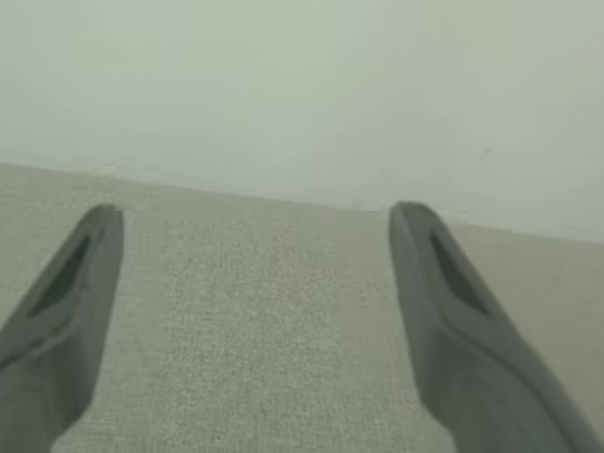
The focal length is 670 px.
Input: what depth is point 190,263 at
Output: 38.0 centimetres
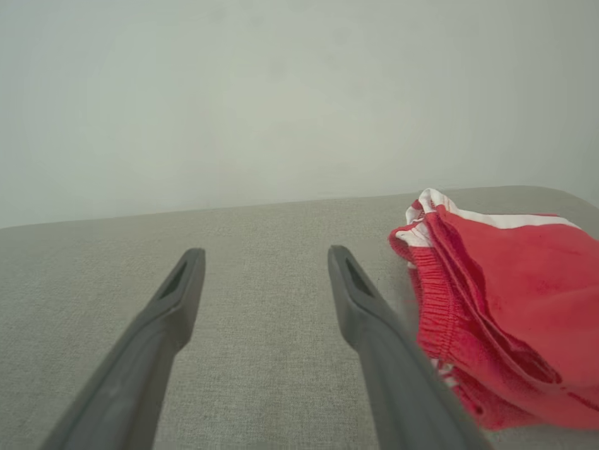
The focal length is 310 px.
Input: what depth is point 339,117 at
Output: 58.0 centimetres
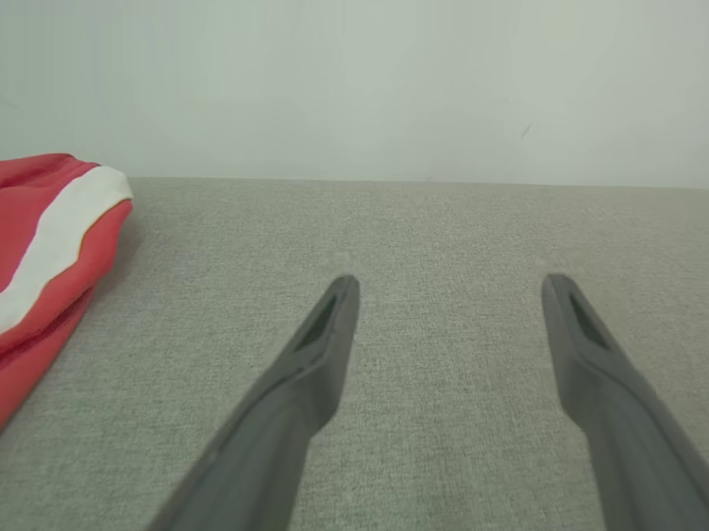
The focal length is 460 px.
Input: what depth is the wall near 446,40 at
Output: 50.9 centimetres
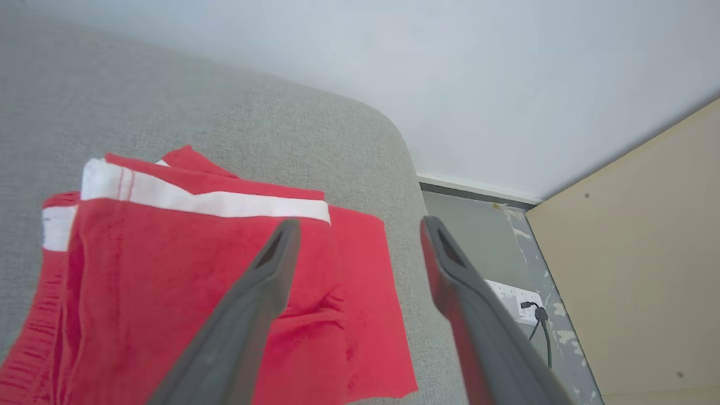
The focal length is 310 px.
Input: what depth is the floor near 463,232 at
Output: 84.6 centimetres
